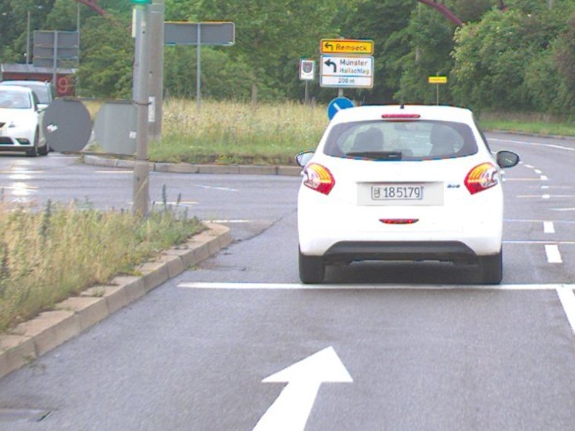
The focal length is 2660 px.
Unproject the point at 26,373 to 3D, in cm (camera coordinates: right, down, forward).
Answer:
(-142, 85, 1464)

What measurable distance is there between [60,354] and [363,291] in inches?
220

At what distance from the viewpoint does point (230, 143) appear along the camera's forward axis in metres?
49.6

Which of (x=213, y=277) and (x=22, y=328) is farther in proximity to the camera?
(x=213, y=277)

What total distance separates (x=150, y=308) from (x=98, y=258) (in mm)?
1052

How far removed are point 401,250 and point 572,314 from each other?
2.14 meters

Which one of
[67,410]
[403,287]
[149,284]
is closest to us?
[67,410]

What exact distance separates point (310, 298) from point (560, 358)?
457cm

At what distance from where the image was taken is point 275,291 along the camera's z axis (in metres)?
20.9

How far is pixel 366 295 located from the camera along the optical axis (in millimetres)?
20552

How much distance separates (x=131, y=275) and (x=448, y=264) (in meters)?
2.85

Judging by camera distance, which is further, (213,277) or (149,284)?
(213,277)

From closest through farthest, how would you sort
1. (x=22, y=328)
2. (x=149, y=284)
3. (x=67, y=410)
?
(x=67, y=410), (x=22, y=328), (x=149, y=284)

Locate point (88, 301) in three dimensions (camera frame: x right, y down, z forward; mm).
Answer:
(-1340, 578, 18100)

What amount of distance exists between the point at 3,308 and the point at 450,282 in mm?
6796

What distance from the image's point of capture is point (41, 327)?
15929mm

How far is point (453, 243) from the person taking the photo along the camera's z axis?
20.5 metres

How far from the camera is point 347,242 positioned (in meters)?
20.6

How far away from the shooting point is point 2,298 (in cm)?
1442

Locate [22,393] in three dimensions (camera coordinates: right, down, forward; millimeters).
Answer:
(-1367, 913, 13879)

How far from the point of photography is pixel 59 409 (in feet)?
43.2

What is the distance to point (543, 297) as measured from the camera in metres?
20.4

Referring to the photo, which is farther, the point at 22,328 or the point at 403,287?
the point at 403,287
